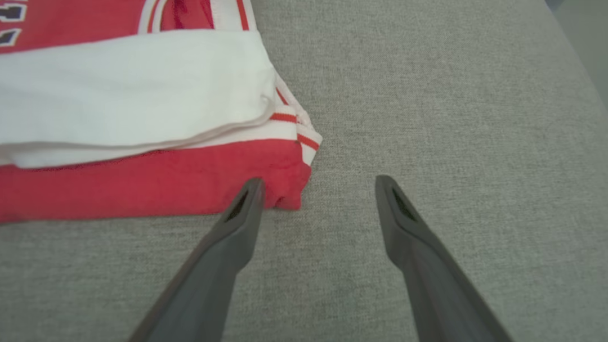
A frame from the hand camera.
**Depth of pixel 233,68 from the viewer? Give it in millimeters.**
117 millimeters

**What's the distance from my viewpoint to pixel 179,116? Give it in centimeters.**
10.9 centimeters

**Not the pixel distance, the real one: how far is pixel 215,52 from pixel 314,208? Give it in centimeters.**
8.2 centimeters

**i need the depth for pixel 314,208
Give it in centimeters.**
12.8 centimeters

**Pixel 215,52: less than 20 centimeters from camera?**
yes

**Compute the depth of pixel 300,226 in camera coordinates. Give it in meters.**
0.124 meters

